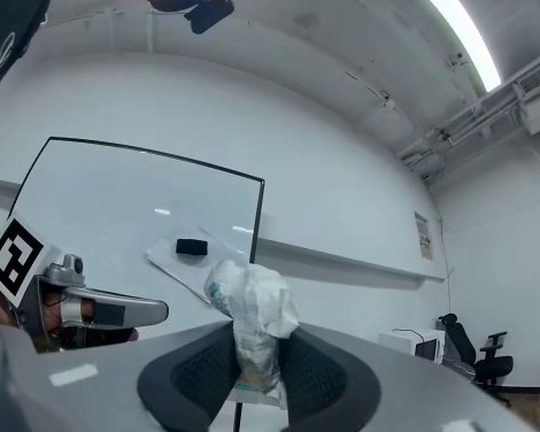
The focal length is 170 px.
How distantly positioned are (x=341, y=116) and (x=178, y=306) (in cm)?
227.5

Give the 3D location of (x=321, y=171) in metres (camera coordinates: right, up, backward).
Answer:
(0.379, 0.335, -1.276)

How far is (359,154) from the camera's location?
1.629 m

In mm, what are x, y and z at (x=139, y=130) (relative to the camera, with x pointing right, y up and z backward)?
(-780, 548, -873)

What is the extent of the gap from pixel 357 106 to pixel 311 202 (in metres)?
1.438

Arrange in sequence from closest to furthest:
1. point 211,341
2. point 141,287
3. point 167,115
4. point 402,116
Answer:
point 211,341 < point 141,287 < point 167,115 < point 402,116

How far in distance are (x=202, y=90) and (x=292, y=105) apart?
0.793 m

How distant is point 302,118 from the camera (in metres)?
1.478

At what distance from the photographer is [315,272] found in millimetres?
1108

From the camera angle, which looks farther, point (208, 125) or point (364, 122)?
point (364, 122)

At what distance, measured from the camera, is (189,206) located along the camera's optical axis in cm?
65.5

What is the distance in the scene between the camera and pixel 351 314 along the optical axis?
1.093 m

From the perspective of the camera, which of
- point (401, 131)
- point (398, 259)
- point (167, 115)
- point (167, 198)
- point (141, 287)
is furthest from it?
point (401, 131)

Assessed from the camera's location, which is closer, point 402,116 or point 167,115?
point 167,115

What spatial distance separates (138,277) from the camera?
1.604 feet

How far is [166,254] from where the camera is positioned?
21.85 inches

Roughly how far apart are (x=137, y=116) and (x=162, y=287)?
1.102m

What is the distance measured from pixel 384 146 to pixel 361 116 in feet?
1.849

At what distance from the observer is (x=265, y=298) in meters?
0.088

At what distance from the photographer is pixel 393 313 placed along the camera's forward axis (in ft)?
4.139

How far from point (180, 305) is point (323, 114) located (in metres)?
1.985

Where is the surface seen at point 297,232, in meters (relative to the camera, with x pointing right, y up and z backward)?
(0.154, -0.093, -0.981)

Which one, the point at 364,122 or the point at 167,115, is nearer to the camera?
the point at 167,115
